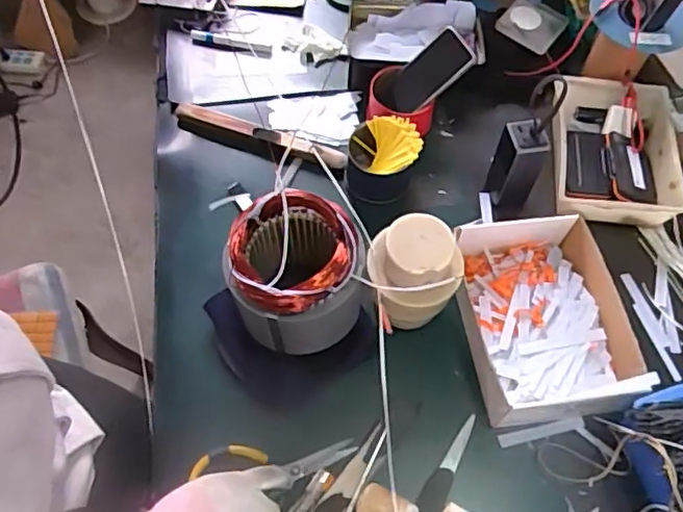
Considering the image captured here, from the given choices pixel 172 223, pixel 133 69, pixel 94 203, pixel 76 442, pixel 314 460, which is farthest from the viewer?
pixel 133 69

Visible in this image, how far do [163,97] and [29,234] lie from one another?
974 millimetres

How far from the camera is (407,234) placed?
682 mm

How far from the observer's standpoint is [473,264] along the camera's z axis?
2.657 feet

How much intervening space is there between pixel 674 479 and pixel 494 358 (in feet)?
0.743

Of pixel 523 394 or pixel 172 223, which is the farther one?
pixel 172 223

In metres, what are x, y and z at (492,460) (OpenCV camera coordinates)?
(0.180, 0.243, 0.703)

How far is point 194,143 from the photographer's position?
939 mm

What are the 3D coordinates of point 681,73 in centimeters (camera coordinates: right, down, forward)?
(54.7, -29.4, 95.1)

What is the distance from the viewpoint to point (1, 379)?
34.7cm

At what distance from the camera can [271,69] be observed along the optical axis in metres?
1.015

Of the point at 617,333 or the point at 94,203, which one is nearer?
the point at 617,333

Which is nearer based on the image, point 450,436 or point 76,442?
point 76,442

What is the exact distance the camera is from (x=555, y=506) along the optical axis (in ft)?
2.219

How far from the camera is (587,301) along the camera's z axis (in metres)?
0.762

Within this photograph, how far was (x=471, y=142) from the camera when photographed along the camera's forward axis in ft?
3.063

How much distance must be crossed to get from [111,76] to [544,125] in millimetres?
1704

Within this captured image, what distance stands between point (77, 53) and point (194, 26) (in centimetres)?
121.7

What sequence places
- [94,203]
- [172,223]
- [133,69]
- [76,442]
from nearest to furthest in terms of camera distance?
[76,442], [172,223], [94,203], [133,69]

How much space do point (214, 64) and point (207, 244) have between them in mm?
358

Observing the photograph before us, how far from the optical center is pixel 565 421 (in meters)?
0.710

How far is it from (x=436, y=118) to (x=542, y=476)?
0.562 m

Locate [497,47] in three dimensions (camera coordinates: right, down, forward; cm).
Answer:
(26.5, -35.5, 100.6)
